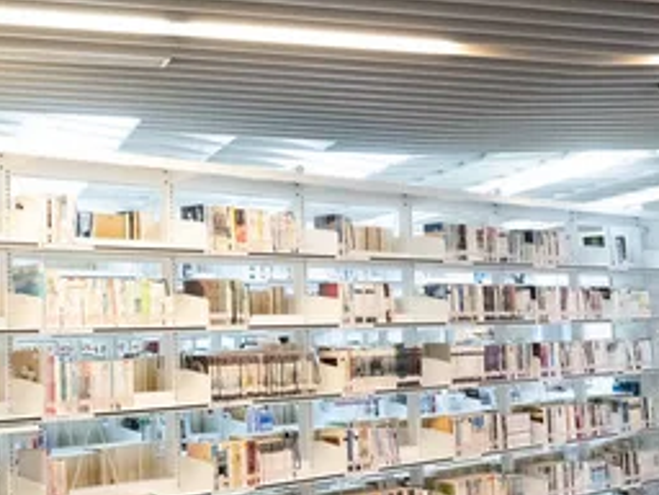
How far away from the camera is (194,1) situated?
15.4ft

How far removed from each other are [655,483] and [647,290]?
165 centimetres

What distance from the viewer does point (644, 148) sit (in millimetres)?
8701

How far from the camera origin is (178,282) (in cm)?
622

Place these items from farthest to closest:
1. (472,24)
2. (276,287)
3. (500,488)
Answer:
(500,488), (276,287), (472,24)

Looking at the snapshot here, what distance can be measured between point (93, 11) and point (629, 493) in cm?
650

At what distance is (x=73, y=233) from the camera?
544 centimetres

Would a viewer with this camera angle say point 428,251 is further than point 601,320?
No

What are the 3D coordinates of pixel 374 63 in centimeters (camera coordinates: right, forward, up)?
(23, 577, 97)

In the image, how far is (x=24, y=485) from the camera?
5190 millimetres

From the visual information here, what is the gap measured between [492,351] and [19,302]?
154 inches

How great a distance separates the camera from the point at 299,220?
676cm

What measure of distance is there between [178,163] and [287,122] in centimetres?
144

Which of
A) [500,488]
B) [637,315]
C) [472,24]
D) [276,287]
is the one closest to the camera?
[472,24]

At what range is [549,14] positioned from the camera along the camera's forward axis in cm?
510

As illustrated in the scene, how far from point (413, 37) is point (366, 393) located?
258 centimetres

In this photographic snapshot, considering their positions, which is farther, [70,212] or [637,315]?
[637,315]

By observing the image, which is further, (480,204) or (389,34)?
(480,204)

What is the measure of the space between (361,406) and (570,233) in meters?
2.32

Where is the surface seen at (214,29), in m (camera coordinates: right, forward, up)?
(-0.54, 5.08, 1.03)

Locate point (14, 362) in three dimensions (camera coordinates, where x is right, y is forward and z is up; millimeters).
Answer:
(-1562, 5281, -567)

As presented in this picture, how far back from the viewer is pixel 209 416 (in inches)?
267

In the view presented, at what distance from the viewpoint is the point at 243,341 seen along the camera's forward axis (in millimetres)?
10295
